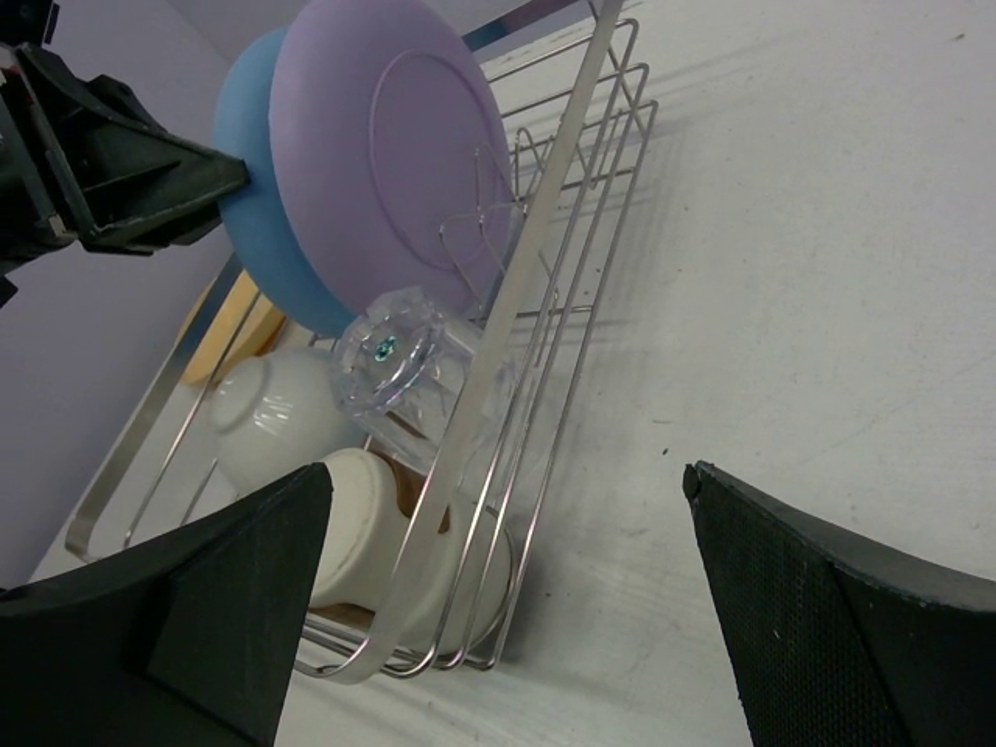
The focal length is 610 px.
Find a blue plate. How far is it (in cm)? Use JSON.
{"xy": [254, 217], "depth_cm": 32.4}
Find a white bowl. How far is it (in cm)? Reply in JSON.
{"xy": [277, 420], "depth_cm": 37.2}
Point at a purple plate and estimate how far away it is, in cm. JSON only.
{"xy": [389, 143], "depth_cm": 31.8}
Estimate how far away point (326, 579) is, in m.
0.223
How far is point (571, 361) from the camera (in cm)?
36.7
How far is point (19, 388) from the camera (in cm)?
69.8
